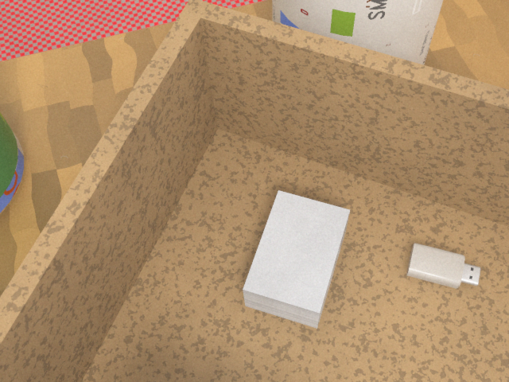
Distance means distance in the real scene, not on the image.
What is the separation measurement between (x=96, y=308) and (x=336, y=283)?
9.5cm

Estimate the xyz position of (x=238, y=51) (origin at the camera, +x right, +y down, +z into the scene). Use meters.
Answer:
(-0.006, -0.053, 0.243)

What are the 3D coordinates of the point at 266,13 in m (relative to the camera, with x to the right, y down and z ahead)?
(0.006, -0.094, 0.338)

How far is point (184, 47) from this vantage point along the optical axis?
23.1 cm

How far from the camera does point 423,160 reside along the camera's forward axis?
0.254 meters

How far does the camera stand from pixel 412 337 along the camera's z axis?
24.8cm

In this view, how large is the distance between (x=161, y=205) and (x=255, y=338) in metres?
0.066

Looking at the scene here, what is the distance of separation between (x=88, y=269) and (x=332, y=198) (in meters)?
0.112

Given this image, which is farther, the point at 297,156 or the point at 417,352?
the point at 297,156

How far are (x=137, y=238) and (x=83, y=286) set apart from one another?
3.7 centimetres

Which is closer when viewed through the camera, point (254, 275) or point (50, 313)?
point (50, 313)

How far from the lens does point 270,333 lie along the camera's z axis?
251 mm

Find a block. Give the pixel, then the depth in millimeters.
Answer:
(296, 259), 245 millimeters

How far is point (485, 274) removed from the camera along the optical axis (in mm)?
259

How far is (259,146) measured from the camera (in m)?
0.293

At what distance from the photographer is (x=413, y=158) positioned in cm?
25.6

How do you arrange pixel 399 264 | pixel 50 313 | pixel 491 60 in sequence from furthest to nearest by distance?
pixel 491 60, pixel 399 264, pixel 50 313

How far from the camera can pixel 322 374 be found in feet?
0.796
